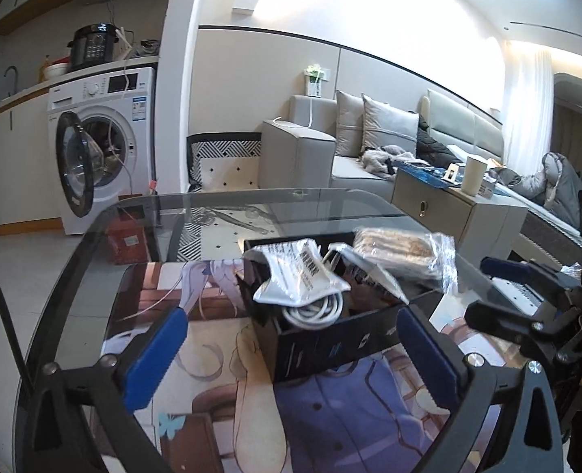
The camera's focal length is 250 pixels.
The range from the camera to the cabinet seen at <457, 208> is 0.72 meters.
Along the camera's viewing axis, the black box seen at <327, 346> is 0.18 meters out.
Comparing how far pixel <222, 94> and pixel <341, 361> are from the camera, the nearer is pixel <341, 361>.
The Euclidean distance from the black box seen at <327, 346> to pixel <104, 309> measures 0.24 meters.
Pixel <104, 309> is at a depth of 0.22 meters.
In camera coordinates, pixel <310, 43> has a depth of 1.40 meters.
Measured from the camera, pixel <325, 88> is 1.60 meters away.
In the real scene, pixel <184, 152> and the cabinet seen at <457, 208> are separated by 1.39 meters, point to point.
